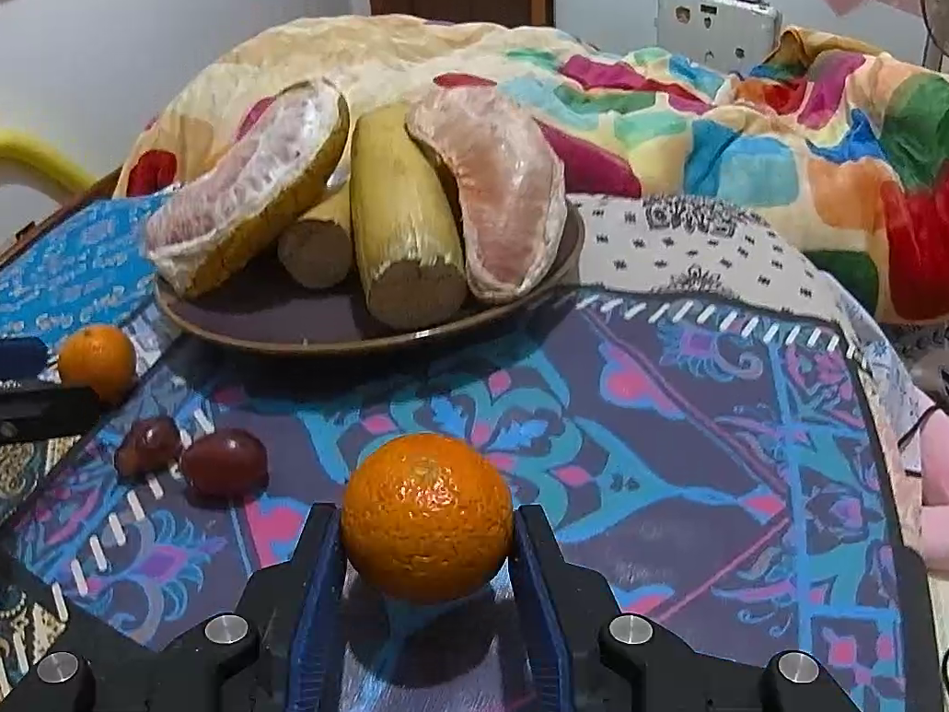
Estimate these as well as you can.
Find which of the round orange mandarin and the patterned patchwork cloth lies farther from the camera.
patterned patchwork cloth
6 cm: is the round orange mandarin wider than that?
no
